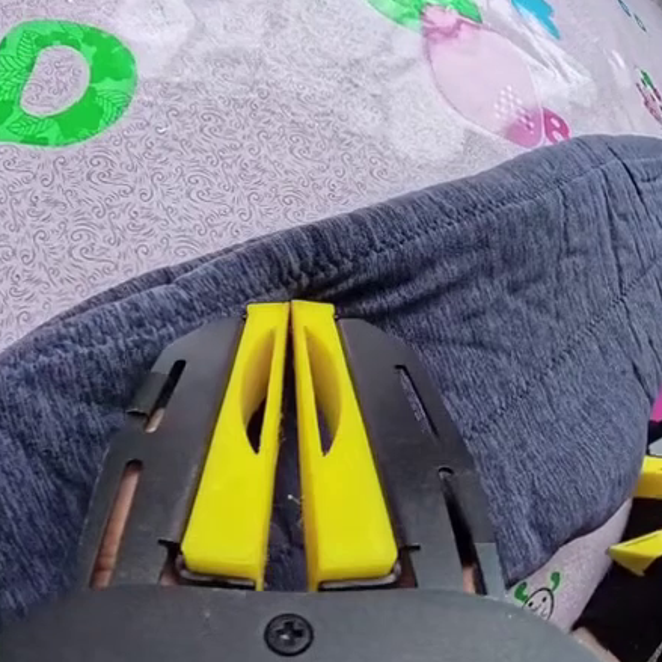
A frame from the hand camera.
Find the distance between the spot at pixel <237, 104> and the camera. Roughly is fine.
I'd estimate 21 centimeters.
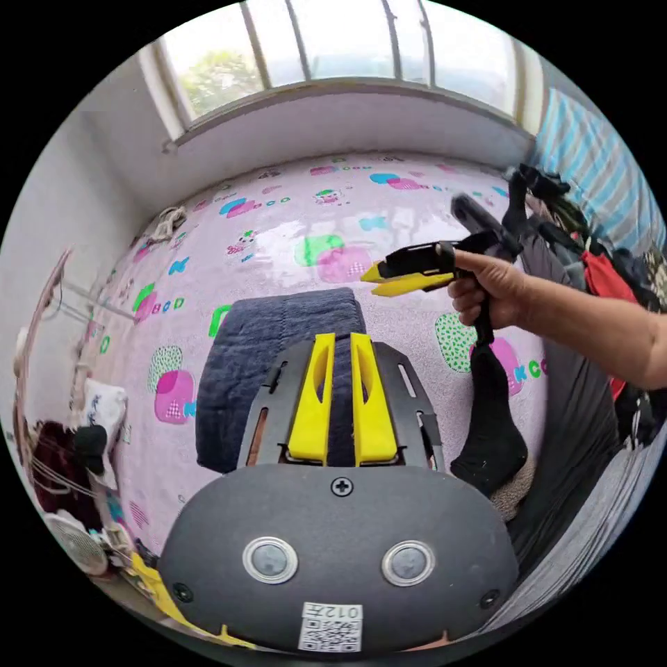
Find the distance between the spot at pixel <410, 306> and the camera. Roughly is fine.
I'd estimate 40 centimeters.
